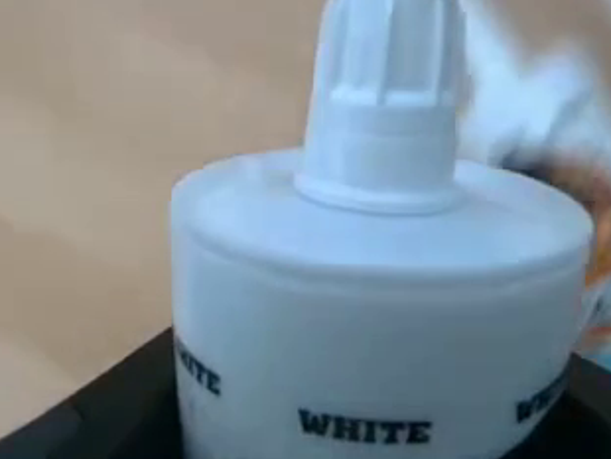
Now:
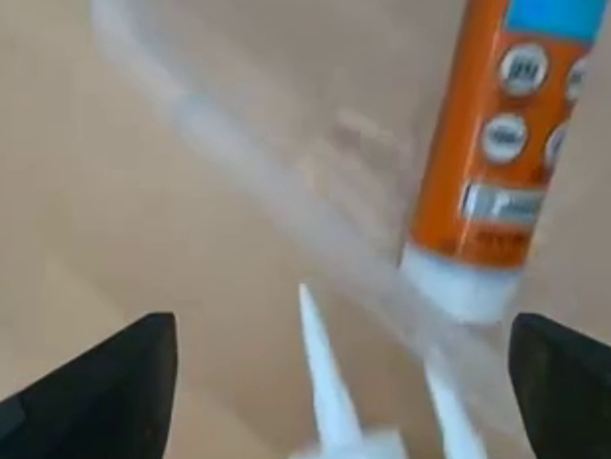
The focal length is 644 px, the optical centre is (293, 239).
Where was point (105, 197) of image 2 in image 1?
out of view
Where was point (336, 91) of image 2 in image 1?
out of view
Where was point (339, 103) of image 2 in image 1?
out of view
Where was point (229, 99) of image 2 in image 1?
out of view
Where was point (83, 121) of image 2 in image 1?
out of view
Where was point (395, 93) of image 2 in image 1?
out of view
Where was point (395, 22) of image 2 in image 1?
out of view
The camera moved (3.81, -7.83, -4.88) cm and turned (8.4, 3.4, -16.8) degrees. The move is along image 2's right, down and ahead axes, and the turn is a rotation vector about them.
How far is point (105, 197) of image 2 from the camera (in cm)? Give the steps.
In image 1: out of view, so can't triangulate
Depth by eye ≈ 32.1 cm
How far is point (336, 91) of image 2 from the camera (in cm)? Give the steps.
In image 1: out of view, so can't triangulate
Depth by eye ≈ 32.5 cm
